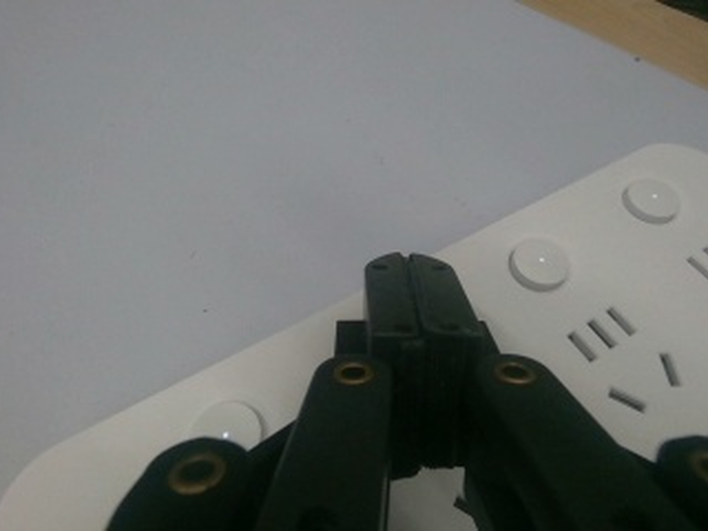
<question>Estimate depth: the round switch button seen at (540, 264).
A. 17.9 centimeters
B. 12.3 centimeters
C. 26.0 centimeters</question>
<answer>B</answer>
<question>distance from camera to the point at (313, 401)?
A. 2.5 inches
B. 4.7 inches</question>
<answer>A</answer>
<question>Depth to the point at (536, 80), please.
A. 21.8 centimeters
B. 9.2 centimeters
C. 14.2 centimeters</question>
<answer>A</answer>
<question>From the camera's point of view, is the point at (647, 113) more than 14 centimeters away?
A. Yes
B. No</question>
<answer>A</answer>
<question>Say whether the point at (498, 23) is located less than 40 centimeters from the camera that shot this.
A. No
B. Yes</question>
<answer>B</answer>
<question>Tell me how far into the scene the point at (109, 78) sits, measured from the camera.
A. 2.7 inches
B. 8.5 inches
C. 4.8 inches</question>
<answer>B</answer>
